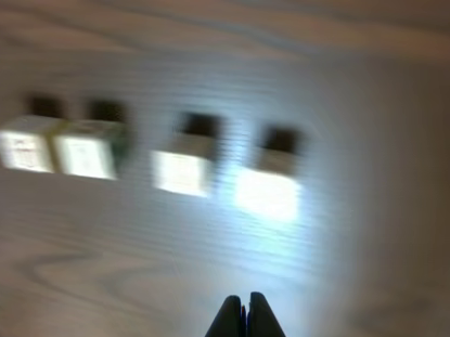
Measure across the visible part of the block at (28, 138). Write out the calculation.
Actual size ≈ 3.9 cm
Opposite edges: (25, 169), (32, 115)
Size in pixels = sqrt((32 - 25)^2 + (169 - 115)^2) = 54 px
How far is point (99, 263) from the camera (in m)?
0.332
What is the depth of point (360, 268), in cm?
27.1
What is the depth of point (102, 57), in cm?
22.1
